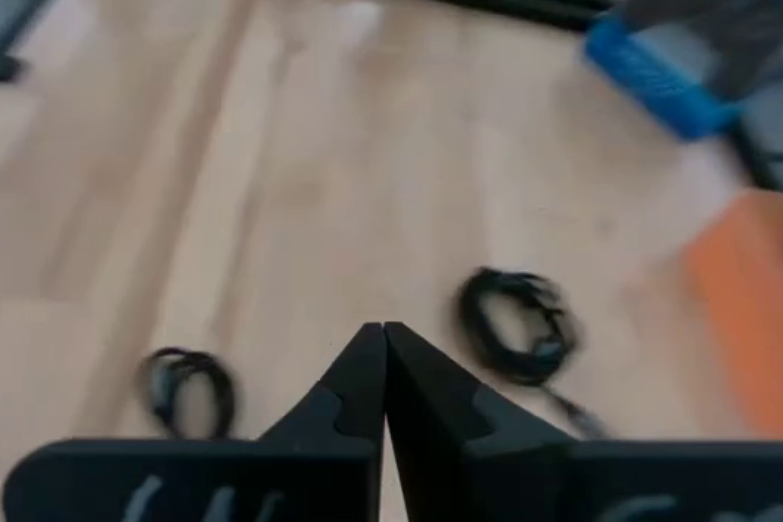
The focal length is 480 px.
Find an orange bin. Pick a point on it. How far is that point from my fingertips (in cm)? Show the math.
Where the fingertips would meet: pixel (380, 340), depth ≈ 10.9 cm
Orange bin: pixel (746, 251), depth ≈ 35.3 cm
Ahead = object depth − fingertip depth = 35.3 − 10.9 = 24.4 cm
Right of the fingertips ≈ 29.8 cm
Down from the fingertips ≈ -2.4 cm
Total distance = √(ahead² + right² + down²) = √(24.4² + 29.8² + (-2.4)²) = 38.6 cm
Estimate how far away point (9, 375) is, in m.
0.267
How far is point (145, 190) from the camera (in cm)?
35.1
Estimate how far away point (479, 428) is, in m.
0.060
